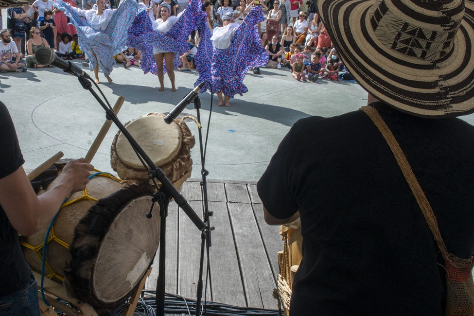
(1) camera to point <181, 165> distance pls
Solution: 2.06 m
(2) How far into the scene is the wooden drum at <97, 239>, counting from the camera?
Solution: 1.48 m
(3) What's the extra depth of the microphone at <58, 62> beyond point <345, 245>?
Solution: 0.36 m
(4) Range to point <418, 233>?
Solution: 1.07 m
